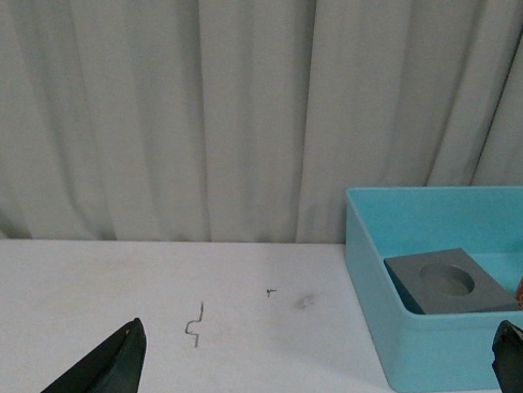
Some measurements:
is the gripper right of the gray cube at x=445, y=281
No
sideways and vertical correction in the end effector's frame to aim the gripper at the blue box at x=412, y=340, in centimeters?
10.9 cm right; 18.5 cm down
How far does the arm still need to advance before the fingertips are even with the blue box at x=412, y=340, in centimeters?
18.7 cm
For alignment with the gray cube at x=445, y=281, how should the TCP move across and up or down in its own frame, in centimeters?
16.4 cm right; 18.3 cm down
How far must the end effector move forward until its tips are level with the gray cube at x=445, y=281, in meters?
0.266 m
